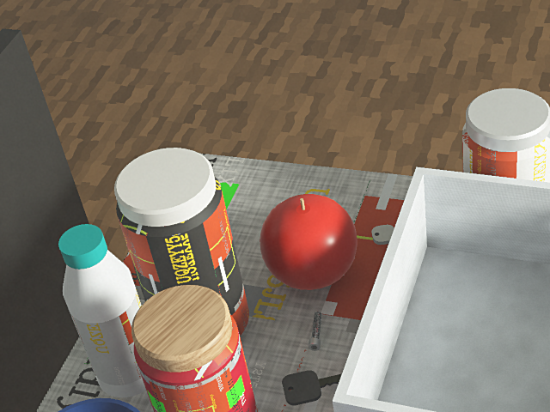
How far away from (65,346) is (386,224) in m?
0.415

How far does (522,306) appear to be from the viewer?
771mm

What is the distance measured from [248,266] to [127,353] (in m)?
0.151

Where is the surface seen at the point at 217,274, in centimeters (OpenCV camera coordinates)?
(-4.1, 4.9, 73.0)

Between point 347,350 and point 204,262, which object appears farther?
point 347,350

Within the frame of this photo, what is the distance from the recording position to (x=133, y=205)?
0.686 meters

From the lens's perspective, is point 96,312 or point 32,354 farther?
point 32,354

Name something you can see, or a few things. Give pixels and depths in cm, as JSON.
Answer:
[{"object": "key", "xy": [305, 386], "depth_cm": 74.3}, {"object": "jar", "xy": [191, 353], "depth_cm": 61.3}]

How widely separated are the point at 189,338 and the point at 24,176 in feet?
1.372

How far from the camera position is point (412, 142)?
7.444 feet

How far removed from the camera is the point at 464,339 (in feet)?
2.478

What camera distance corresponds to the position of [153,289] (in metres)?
0.733

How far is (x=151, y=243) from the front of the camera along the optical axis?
2.282 feet

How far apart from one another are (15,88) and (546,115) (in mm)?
481

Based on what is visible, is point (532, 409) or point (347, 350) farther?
point (347, 350)

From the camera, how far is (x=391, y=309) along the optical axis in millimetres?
731

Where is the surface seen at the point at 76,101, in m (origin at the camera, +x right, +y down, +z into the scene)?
(-0.494, -0.261, 2.560)

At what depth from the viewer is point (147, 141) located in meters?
2.402
